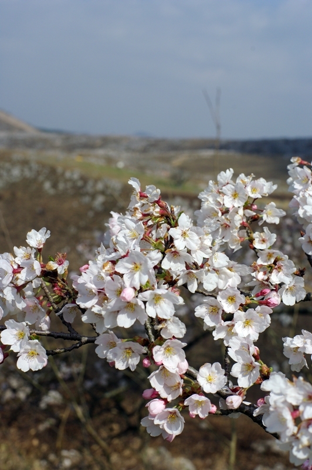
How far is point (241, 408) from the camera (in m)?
0.97
